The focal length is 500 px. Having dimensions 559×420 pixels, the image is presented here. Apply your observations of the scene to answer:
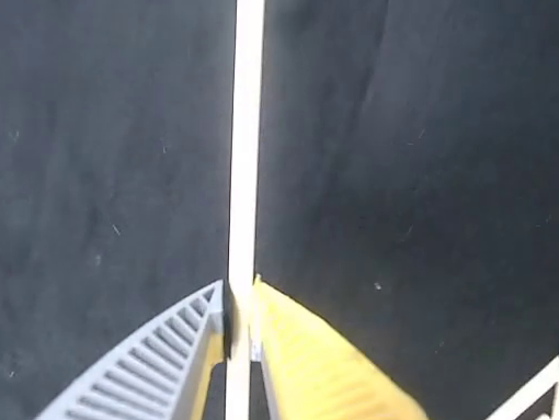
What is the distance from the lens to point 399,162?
163 mm

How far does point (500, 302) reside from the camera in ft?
0.556

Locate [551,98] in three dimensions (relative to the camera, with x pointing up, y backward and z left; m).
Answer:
(0.035, -0.161, -0.085)

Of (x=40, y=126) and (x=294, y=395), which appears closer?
(x=294, y=395)

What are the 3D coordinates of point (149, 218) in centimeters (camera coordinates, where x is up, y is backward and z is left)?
(-0.3, -16.3, 4.3)

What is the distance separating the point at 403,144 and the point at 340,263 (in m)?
0.044

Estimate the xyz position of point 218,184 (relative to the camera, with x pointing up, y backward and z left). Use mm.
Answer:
(8, -162, 20)

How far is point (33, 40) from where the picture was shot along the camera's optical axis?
0.155 meters

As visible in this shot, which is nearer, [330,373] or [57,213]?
[330,373]

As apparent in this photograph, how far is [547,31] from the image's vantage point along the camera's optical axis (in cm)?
15.9

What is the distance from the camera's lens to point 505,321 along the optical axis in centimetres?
17.0

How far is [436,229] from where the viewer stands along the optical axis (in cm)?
16.5

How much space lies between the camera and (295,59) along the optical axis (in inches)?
6.23

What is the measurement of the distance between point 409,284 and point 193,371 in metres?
0.091

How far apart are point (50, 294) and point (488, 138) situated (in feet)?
0.498

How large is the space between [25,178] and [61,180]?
1.2 centimetres

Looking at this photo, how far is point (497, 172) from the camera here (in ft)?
0.537

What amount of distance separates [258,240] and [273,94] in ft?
0.156

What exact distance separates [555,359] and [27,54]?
7.86 inches

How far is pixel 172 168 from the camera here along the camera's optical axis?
0.528 feet

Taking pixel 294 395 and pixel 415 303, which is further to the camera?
pixel 415 303
